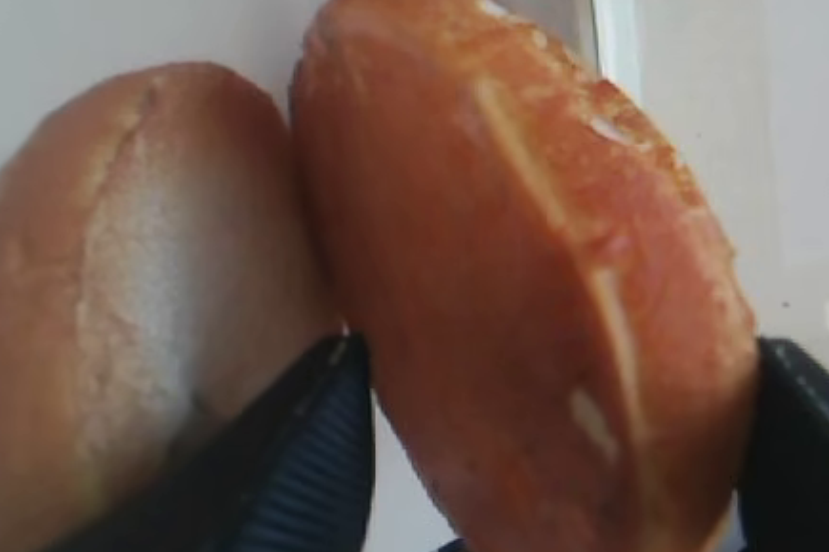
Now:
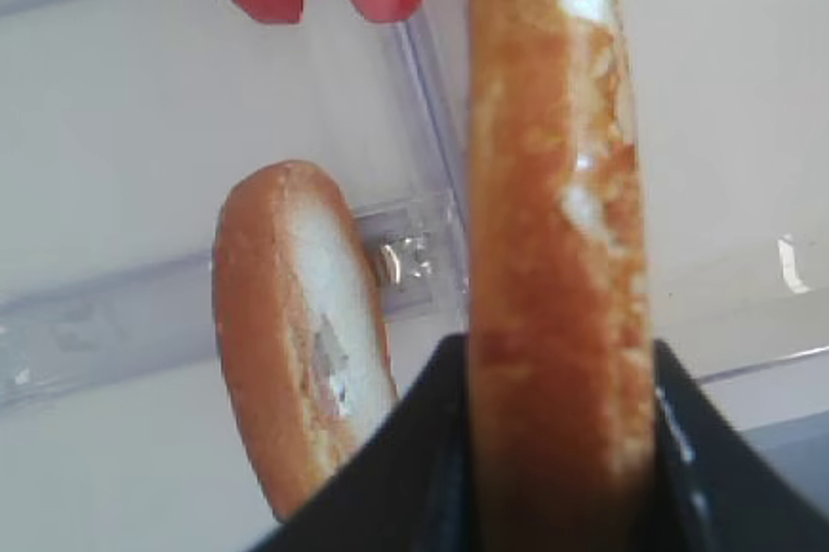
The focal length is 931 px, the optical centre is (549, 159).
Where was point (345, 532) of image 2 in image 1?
on the gripper
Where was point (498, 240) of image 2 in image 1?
moved
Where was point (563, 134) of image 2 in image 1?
moved
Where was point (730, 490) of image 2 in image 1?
on the gripper
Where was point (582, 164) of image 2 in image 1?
moved
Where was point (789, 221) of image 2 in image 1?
out of view
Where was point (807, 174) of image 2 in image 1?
out of view
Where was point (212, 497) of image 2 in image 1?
hidden
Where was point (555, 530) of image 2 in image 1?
moved
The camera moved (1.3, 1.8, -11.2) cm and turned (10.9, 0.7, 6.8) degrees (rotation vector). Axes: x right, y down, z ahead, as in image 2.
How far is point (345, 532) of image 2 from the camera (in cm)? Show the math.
Same point in image 1: it moves with the camera, so can't triangulate
Depth by eye ≈ 7.4 cm
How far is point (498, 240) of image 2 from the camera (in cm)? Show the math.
Same point in image 1: it moved, so can't triangulate
Depth by eye ≈ 8.1 cm
